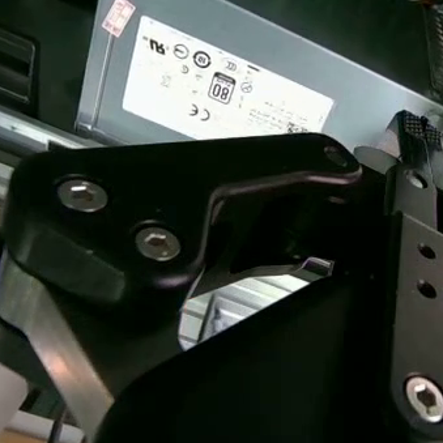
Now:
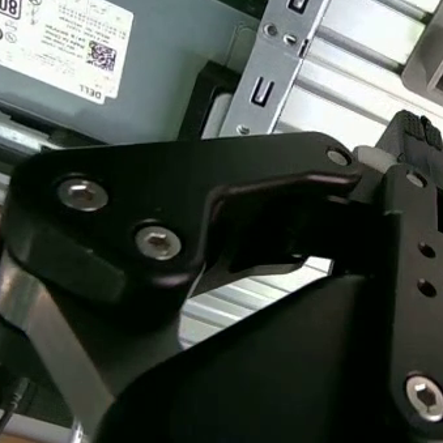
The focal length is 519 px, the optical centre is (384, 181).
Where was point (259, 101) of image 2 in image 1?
out of view
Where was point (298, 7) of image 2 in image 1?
out of view
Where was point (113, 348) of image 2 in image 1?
on the gripper
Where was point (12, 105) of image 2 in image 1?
hidden
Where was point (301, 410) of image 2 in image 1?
on the gripper
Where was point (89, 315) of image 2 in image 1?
on the gripper
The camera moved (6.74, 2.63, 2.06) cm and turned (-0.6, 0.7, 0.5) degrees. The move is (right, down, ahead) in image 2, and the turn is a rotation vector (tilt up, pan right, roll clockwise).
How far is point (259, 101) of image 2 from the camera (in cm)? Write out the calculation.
In image 1: out of view, so can't triangulate
Depth ~ 18.7 cm
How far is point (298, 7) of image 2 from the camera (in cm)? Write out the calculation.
In image 1: out of view, so can't triangulate
Depth ~ 16.7 cm
